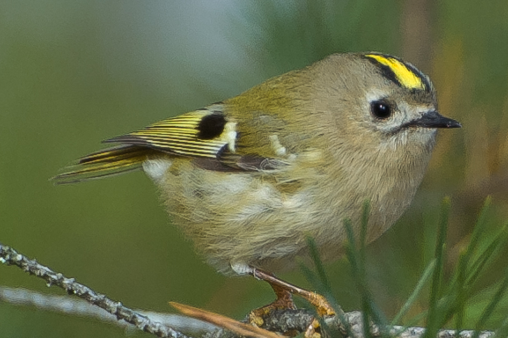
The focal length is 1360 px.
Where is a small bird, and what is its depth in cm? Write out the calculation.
Position in the image: (288, 163)
Opposite edges: (57, 180), (454, 119)
Span in pixels = sqrt((454 - 57)^2 + (180 - 119)^2) = 402 px
Real span: about 8.4 cm
Distance from the camera = focal length * real span / span in pixels = 1360 * 8.4 / 402 = 28.4 cm
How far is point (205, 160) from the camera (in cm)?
29.1
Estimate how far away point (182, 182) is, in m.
0.292
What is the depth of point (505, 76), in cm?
35.5
